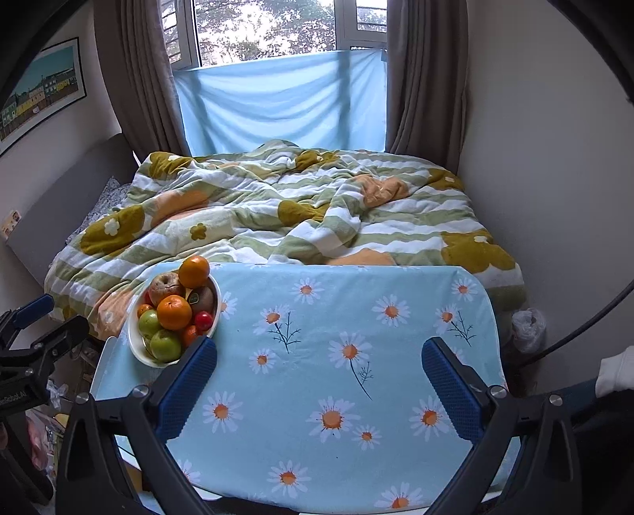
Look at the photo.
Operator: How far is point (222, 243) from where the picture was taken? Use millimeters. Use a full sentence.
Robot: Seen from the camera, point (222, 243) lies at a depth of 777 mm.
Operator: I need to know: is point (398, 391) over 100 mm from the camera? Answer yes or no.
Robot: yes
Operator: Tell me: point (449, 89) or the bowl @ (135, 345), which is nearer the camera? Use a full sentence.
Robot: Of the bowl @ (135, 345) and point (449, 89), the one nearer the lens is the bowl @ (135, 345).
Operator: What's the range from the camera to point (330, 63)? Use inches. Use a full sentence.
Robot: From the lens, point (330, 63) is about 40.0 in away.
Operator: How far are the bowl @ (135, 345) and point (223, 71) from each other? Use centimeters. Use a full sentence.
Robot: The real-world distance between the bowl @ (135, 345) and point (223, 71) is approximately 153.3 cm.
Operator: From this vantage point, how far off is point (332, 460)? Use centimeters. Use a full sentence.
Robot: Point (332, 460) is at a depth of 23.7 cm.
